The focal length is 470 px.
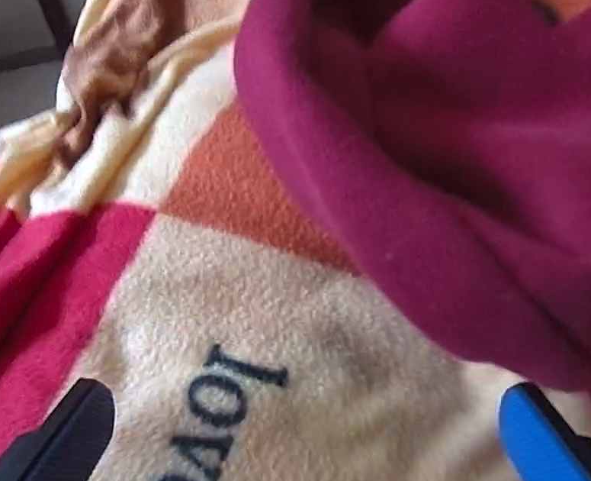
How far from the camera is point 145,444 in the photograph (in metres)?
0.117

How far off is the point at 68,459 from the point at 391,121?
4.24 inches

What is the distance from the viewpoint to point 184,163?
166 mm

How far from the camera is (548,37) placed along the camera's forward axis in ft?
0.379

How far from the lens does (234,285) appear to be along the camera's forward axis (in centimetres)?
14.5

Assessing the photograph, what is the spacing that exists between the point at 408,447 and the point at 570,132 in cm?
9.5

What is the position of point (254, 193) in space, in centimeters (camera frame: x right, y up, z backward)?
(-1.4, 1.6, -15.8)

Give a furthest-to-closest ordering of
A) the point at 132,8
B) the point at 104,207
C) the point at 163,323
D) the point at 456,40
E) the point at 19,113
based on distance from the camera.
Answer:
the point at 19,113 → the point at 132,8 → the point at 104,207 → the point at 163,323 → the point at 456,40

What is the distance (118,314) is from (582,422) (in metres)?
0.147

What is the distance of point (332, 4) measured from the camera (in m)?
0.134

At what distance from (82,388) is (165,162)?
9.6 centimetres

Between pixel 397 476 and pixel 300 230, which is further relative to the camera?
pixel 300 230

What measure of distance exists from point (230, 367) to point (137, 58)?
0.603ft

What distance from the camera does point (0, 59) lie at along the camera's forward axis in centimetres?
155.0

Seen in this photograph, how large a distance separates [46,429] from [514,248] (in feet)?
0.321

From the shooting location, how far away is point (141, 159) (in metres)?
0.175

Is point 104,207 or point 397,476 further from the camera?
point 104,207

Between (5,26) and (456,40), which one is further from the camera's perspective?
(5,26)

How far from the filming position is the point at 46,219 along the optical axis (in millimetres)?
161

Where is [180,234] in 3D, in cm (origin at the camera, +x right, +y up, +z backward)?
(-3.8, 0.2, -15.2)

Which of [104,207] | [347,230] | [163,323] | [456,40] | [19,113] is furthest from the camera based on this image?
[19,113]

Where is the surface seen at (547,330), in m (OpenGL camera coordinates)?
(0.046, -0.016, -0.075)

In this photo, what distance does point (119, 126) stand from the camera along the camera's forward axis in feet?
0.597
